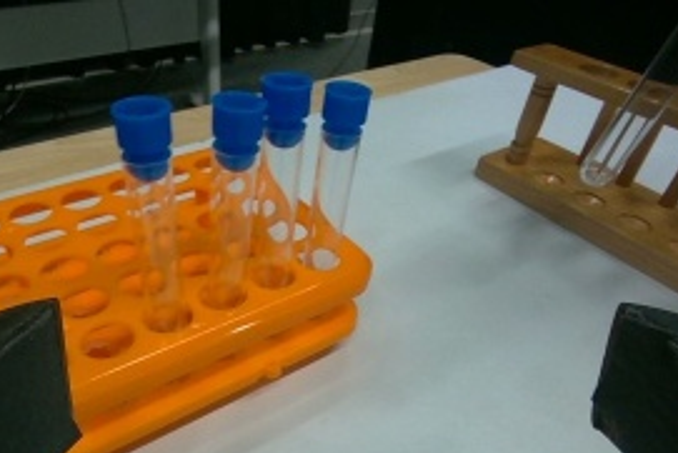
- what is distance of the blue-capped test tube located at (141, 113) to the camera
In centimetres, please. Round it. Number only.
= 15
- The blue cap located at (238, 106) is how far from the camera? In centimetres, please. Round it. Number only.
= 16
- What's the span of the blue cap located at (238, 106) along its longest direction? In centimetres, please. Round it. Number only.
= 2
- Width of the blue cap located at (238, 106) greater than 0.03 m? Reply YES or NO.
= NO
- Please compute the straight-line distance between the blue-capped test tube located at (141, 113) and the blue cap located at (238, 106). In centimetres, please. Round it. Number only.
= 3
